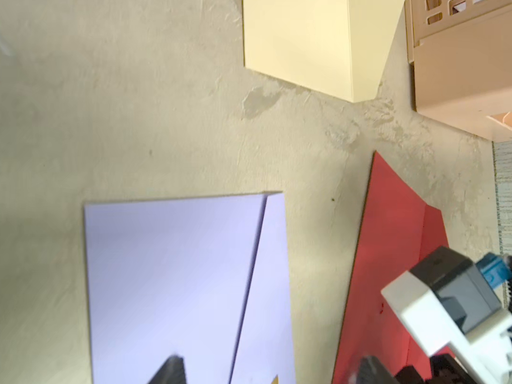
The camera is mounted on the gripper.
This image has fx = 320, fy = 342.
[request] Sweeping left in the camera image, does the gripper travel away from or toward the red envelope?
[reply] away from
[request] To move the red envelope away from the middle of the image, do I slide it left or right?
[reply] right
